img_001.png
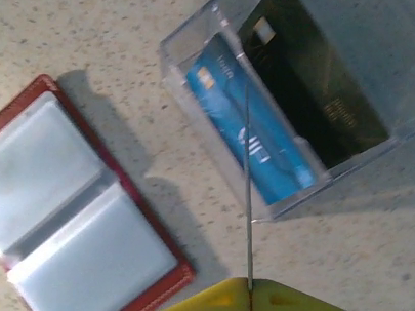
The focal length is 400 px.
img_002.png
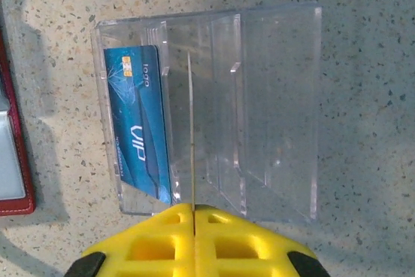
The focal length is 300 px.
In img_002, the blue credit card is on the left.
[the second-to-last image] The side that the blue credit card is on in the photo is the right.
